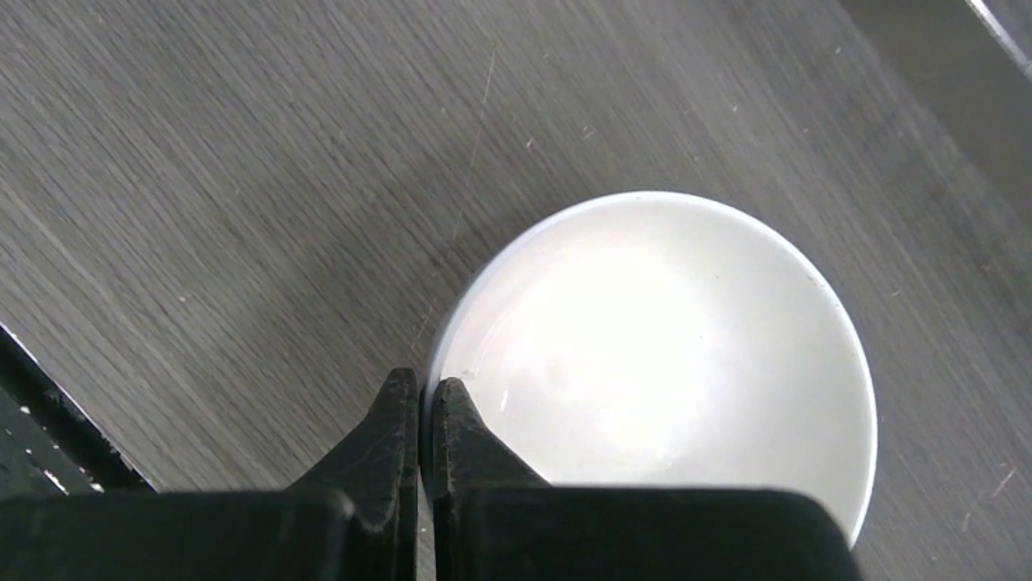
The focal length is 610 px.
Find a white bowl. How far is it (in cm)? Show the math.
Pixel: (648, 345)
Opposite edges: (457, 306), (873, 389)
Apparent span = sqrt((873 - 457)^2 + (389 - 306)^2) = 424 px
True span: about 10.4 cm
Depth = focal length * true span / apparent span = 610 * 10.4 / 424 = 15.0 cm
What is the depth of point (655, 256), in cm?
15.3
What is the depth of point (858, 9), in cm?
24.1
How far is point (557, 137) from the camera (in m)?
0.219
